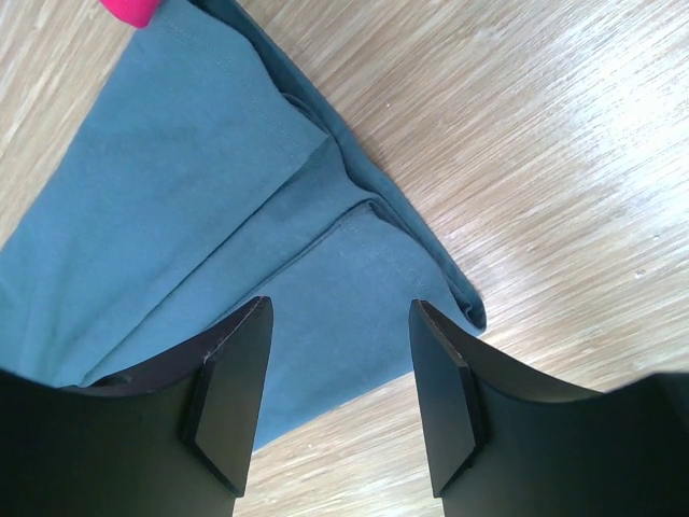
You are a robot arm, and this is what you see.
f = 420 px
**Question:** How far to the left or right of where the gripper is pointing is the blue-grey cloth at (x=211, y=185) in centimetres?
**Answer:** 7.7 cm left

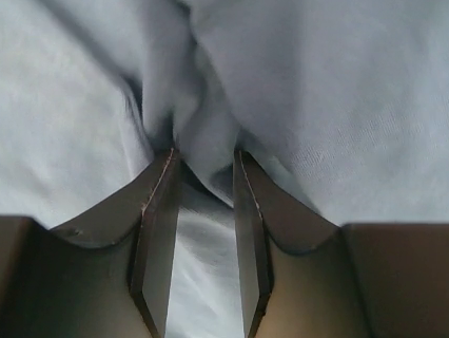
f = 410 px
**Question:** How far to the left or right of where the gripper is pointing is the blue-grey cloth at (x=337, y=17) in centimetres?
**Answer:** 3.8 cm right

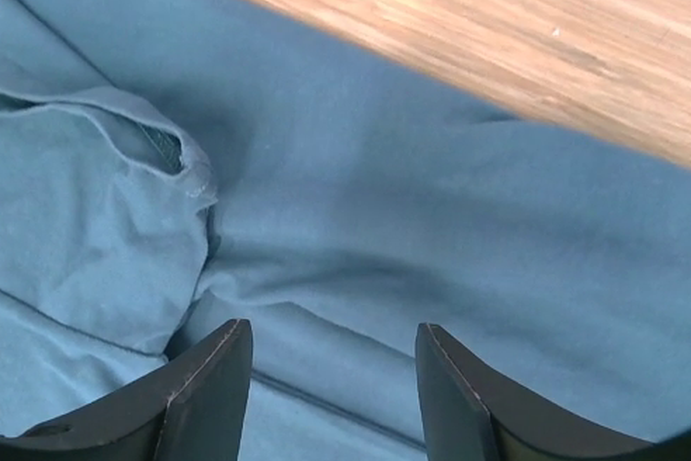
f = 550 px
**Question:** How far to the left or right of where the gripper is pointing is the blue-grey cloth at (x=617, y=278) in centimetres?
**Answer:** 10.7 cm right

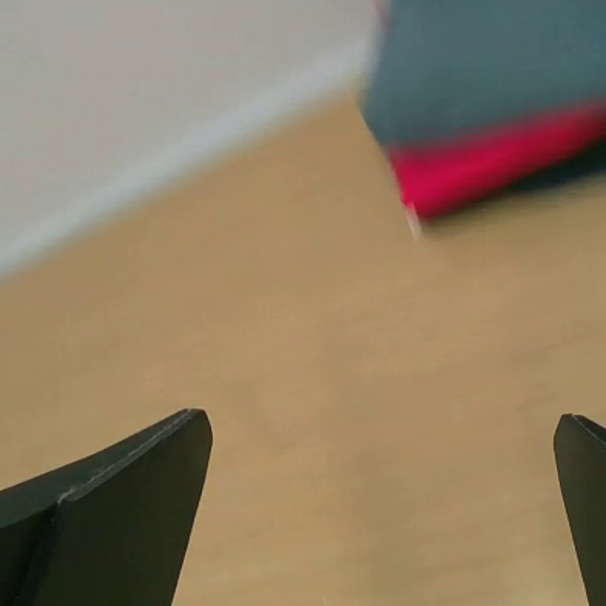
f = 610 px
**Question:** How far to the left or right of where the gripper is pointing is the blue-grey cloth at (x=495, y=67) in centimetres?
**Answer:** 8.4 cm right

